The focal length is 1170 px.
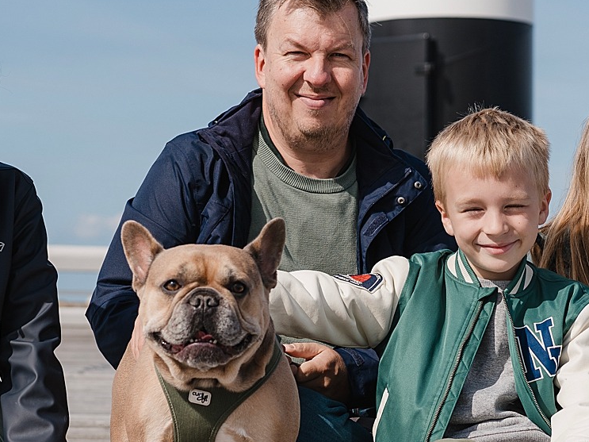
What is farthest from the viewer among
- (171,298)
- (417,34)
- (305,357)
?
(417,34)

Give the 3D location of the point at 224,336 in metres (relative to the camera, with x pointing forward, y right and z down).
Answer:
(2.64, -0.16, 0.26)

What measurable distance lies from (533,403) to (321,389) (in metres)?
0.63

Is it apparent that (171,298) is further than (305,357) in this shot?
No

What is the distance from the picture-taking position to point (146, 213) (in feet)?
11.4

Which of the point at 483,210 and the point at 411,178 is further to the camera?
the point at 411,178

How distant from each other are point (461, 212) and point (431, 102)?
498cm

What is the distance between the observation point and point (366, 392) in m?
3.43

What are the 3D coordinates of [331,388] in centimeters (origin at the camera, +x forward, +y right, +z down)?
(335, 11, 48)

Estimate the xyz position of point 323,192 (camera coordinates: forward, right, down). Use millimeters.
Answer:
(3654, 92, -89)

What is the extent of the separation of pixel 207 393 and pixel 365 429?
69 cm

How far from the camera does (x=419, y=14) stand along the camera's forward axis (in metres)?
8.07

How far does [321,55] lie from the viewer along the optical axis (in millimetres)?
3459

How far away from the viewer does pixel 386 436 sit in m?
3.05

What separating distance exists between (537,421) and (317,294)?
0.67m

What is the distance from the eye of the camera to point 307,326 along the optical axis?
3.17m

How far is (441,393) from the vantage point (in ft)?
9.81

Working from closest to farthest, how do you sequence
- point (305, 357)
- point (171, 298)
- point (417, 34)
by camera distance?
point (171, 298)
point (305, 357)
point (417, 34)

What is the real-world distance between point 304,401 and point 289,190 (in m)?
0.74

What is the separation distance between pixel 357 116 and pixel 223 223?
0.59m

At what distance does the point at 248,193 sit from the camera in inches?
141

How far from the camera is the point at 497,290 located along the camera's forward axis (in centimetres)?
308
